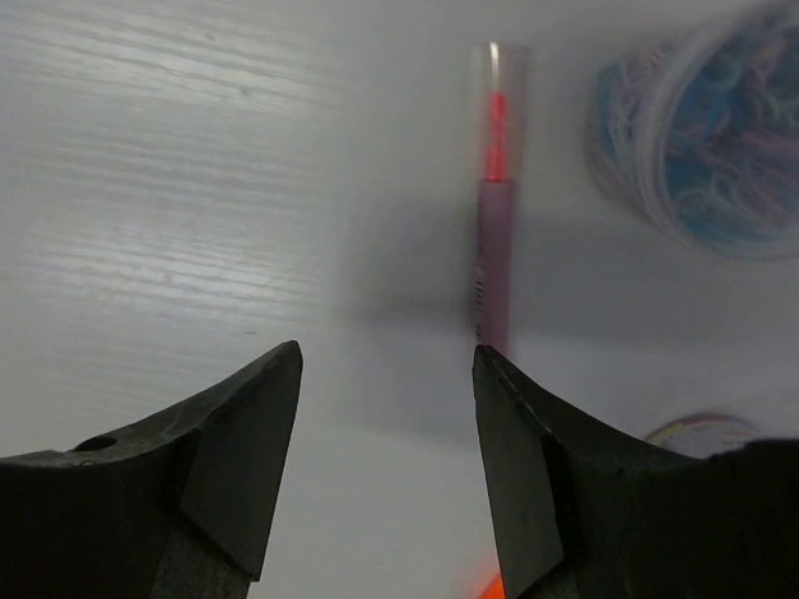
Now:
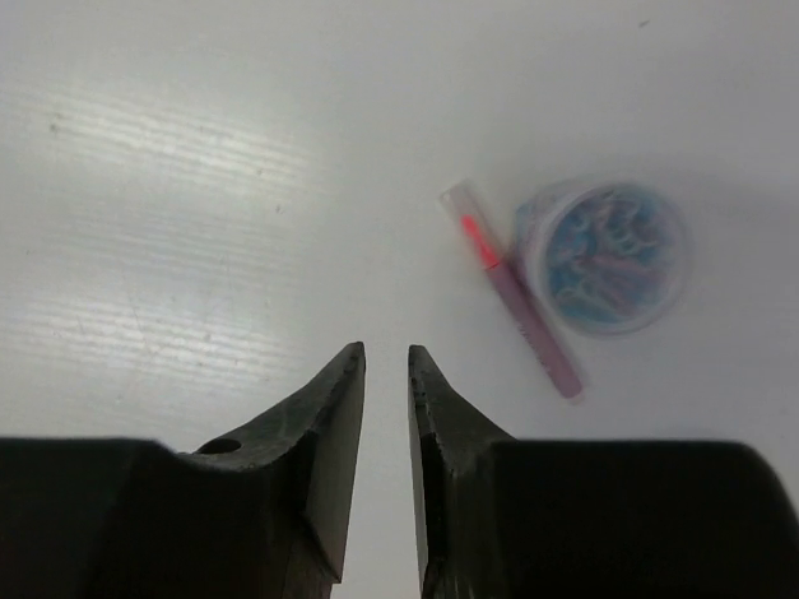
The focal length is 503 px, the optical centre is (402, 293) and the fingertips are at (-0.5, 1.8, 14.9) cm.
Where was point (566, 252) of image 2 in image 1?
[695, 130]
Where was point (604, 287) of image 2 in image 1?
[752, 185]
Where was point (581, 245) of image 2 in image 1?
[722, 116]
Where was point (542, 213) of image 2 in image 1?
[650, 71]
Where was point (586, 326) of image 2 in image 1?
[720, 248]
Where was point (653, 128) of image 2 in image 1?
out of view
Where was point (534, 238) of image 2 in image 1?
[643, 111]
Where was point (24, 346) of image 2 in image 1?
out of view
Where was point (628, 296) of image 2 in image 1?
[788, 199]
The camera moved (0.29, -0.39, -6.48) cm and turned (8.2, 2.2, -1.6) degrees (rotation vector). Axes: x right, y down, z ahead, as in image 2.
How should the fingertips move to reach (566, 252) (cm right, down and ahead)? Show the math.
In image 1: (695, 130)
Lens distortion: small
Corrected for the turn = (695, 130) rotated by (-8.2, -2.2, 1.6) degrees = (664, 216)
Shift in x = 664 − 566 = 98 px
Pixels from centre = 664 − 402 = 262 px
Depth = (focal length × move right − pixels from centre × move ahead) ÷ shift = (503 × 0.29 − 262 × (-6.48)) ÷ 98 = (145.87 − (-1697.76)) ÷ 98 = 1843.63 ÷ 98 = 18.8 cm
Right of the camera = (x − centre x) × depth ÷ focal length = (566 − 402) × 18.8 ÷ 503 = 6.1 cm
Down from the camera = (y − centre y) × depth ÷ focal length = (252 − 293) × 18.8 ÷ 503 = -1.5 cm
From the fingertips = (right, down, depth) − fingertips = (6.1, -1.5, 18.8) − (-0.5, 1.8, 14.9) = (6.6, -3.3, 3.9) cm
Between the fingers? no
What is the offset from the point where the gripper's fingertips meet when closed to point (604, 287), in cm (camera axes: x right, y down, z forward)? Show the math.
In image 1: (752, 185)
Lens distortion: small
Corrected for the turn = (752, 185) rotated by (-8.2, -2.2, 1.6) degrees = (720, 269)
Shift in x = 720 − 604 = 116 px
Pixels from centre = 720 − 402 = 318 px
Depth = (focal length × move right − pixels from centre × move ahead) ÷ shift = (503 × 0.29 − 318 × (-6.48)) ÷ 116 = (145.87 − (-2060.64)) ÷ 116 = 2206.51 ÷ 116 = 19.0 cm
Right of the camera = (x − centre x) × depth ÷ focal length = (604 − 402) × 19.0 ÷ 503 = 7.6 cm
Down from the camera = (y − centre y) × depth ÷ focal length = (287 − 293) × 19.0 ÷ 503 = -0.2 cm
From the fingertips = (right, down, depth) − fingertips = (7.6, -0.2, 19.0) − (-0.5, 1.8, 14.9) = (8.1, -2.0, 4.1) cm
Between the fingers? no
